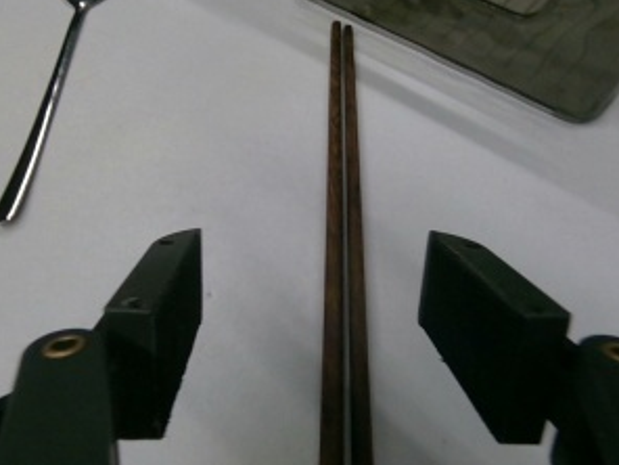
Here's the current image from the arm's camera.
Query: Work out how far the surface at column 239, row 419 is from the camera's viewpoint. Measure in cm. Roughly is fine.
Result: Its depth is about 13 cm.
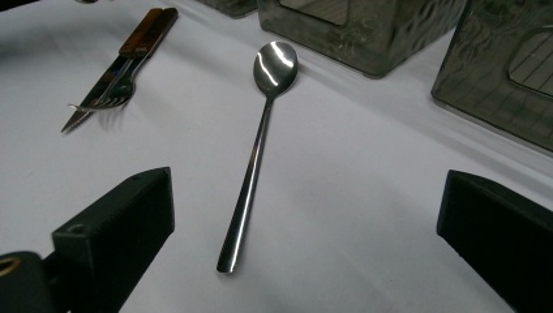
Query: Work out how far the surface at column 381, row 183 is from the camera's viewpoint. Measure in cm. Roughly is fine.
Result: Its depth is about 16 cm.
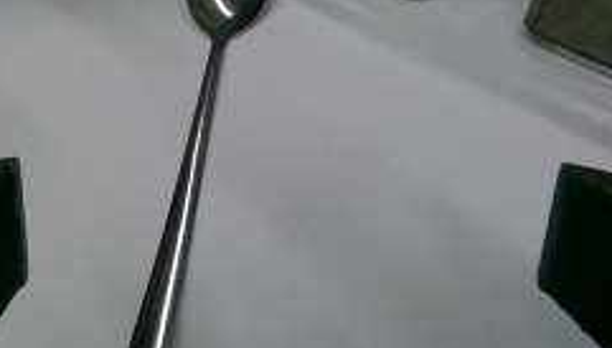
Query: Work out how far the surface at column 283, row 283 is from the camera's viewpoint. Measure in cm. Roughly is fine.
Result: Its depth is about 15 cm.
